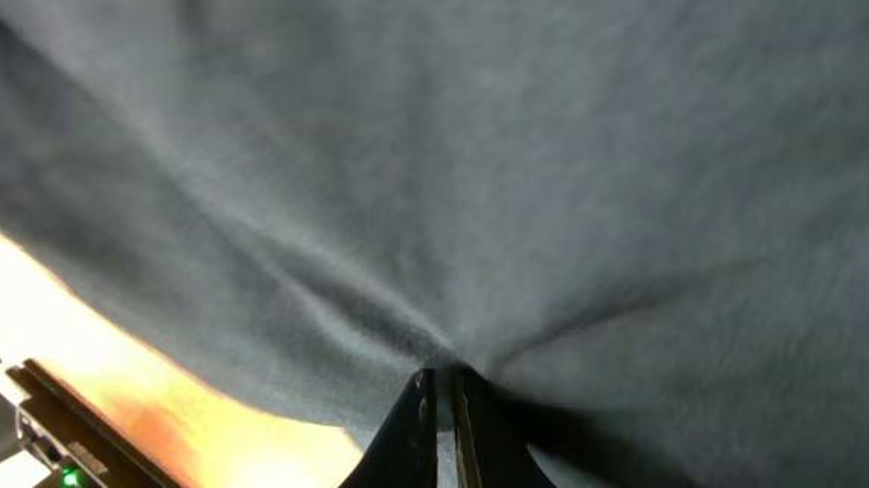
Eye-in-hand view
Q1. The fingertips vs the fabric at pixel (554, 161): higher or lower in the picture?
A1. In the picture, the fingertips appear lower than the fabric at pixel (554, 161).

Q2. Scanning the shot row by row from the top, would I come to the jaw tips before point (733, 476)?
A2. Yes.

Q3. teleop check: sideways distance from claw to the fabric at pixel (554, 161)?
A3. It's 0.014 meters to the right.

